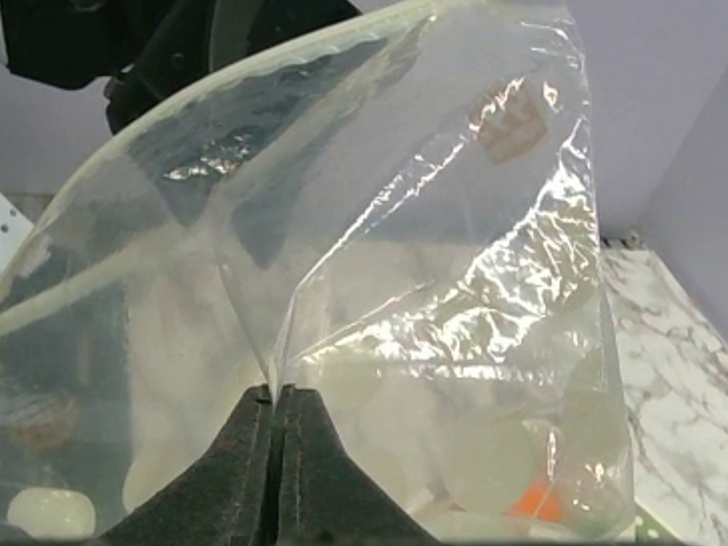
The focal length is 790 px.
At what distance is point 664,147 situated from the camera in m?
1.063

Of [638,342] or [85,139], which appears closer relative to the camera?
[85,139]

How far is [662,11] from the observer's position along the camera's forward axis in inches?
36.35

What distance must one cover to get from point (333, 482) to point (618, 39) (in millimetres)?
936

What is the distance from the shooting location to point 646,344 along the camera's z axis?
937 mm

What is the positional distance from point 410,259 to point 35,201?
2.567 feet

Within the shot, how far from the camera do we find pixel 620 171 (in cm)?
106.9

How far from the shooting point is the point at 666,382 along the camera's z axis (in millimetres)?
892

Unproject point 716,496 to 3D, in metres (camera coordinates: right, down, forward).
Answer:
(0.346, 0.220, 0.779)

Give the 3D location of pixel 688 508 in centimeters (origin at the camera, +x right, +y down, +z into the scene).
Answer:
(31.1, 22.6, 75.8)

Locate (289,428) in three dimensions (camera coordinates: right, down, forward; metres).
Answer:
(-0.011, 0.023, 0.117)

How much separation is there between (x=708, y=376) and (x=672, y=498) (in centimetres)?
21.0

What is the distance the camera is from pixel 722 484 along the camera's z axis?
792mm

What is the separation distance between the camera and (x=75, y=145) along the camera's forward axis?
0.848 metres

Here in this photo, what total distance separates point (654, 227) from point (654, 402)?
0.337 m

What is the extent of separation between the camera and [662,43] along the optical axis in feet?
3.124

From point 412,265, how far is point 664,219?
0.999 meters

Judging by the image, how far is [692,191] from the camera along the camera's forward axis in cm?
105.1

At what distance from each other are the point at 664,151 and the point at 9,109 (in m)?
0.812
